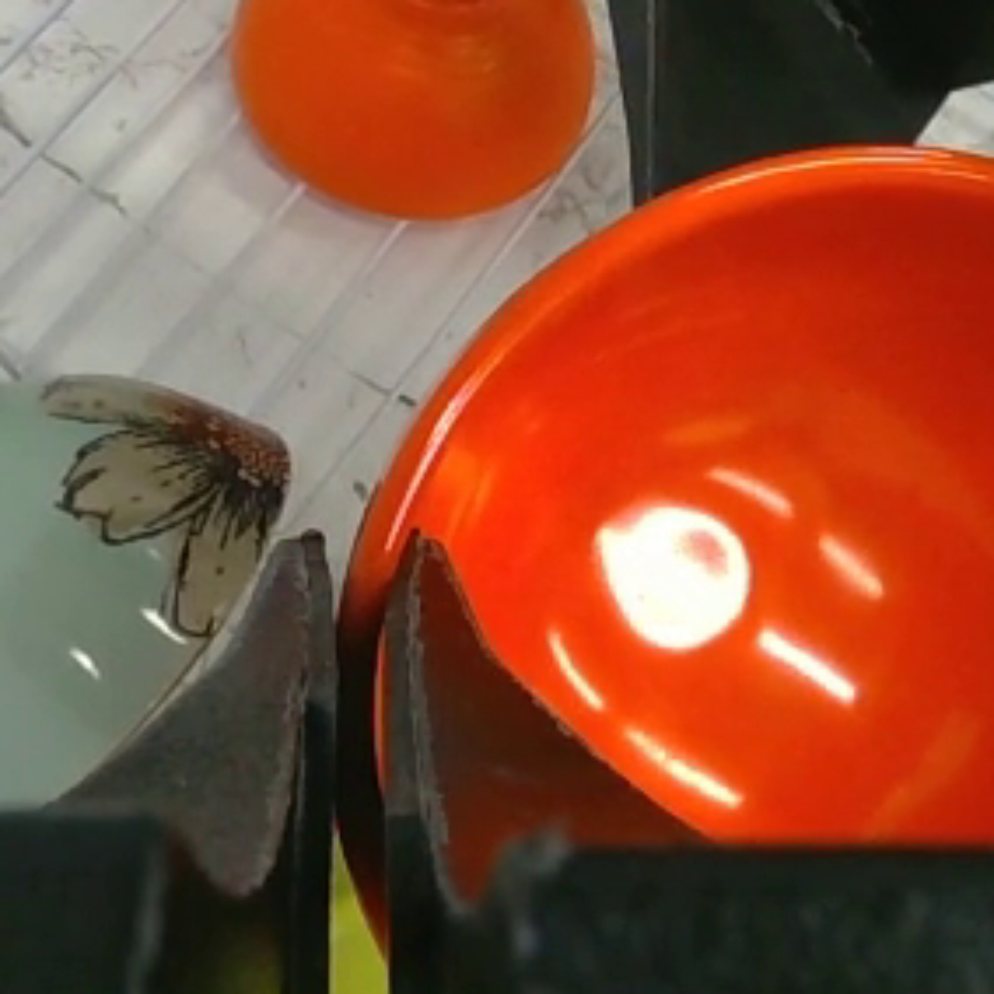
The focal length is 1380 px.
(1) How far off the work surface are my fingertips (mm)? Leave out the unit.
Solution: 237
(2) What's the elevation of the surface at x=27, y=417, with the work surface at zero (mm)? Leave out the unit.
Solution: 117
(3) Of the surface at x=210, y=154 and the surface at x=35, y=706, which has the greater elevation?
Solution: surface at x=35, y=706
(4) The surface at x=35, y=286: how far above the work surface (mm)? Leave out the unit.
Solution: 0
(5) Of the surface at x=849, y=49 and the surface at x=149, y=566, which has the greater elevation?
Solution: surface at x=849, y=49
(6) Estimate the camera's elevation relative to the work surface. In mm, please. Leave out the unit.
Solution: 382
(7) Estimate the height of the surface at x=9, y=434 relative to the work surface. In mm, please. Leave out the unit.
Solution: 119
